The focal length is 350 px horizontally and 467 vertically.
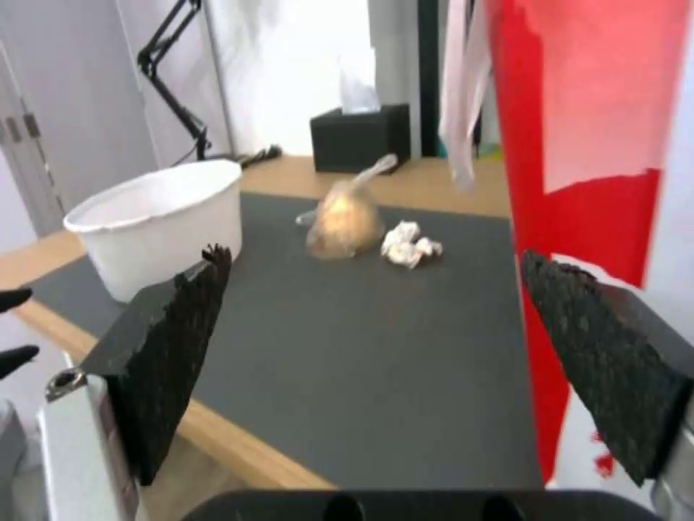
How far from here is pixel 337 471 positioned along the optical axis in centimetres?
24.8

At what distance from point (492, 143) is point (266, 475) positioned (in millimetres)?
979

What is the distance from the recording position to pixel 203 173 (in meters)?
0.582

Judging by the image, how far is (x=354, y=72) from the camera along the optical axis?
772 mm

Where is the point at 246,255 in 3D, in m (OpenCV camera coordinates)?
(-0.152, -0.005, 0.527)

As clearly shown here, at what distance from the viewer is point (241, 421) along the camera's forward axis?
0.962 feet

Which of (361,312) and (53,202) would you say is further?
(53,202)

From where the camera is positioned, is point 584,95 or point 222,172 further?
point 222,172

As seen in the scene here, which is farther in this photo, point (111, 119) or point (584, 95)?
point (111, 119)

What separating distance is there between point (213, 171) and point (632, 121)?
0.561m

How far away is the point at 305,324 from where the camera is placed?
38.1 cm

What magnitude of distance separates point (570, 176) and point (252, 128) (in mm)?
1086

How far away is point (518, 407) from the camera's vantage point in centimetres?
26.6

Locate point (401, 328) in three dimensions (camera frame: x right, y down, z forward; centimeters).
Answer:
(5.4, 5.2, 35.4)

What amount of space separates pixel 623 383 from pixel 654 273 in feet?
0.197

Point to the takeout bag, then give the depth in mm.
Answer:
(593,131), 132 mm

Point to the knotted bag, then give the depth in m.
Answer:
(345, 217), 0.478 m

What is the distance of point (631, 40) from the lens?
0.118 m

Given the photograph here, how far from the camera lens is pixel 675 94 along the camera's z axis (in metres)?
0.109
